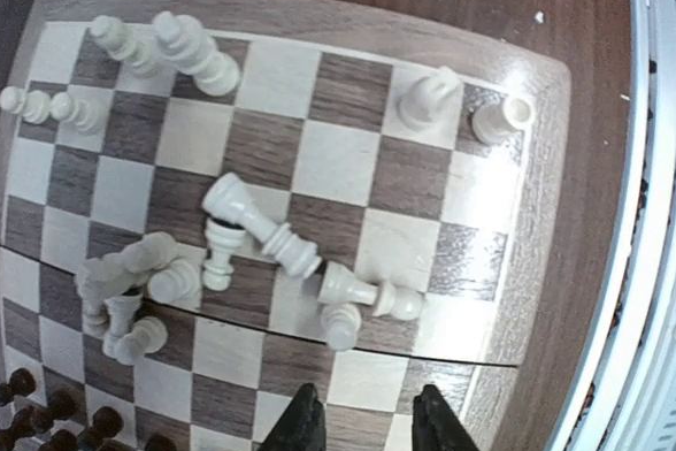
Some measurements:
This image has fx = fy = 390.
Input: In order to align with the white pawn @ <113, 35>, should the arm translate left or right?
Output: Left
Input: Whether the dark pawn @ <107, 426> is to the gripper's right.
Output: No
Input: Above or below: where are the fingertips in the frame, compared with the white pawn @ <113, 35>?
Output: Below
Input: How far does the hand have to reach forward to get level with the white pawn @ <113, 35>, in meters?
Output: 0.061 m
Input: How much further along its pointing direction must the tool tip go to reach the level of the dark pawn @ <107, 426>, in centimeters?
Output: 1.7 cm
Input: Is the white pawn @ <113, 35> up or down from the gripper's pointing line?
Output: Up
